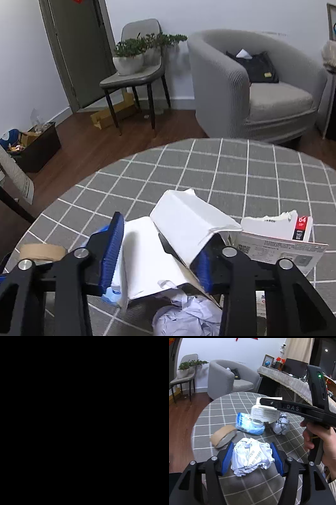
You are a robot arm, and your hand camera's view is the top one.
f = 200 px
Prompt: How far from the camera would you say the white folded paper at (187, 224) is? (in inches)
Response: I'd say 4 inches.

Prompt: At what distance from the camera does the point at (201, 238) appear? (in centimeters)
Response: Looks like 9 centimeters.

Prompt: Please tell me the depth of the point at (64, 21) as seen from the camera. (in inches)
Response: About 61 inches from the camera.

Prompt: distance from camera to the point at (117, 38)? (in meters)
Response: Roughly 1.38 meters.

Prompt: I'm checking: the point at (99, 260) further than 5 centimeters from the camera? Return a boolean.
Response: true

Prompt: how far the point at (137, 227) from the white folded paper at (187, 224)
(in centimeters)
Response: ~4 centimeters

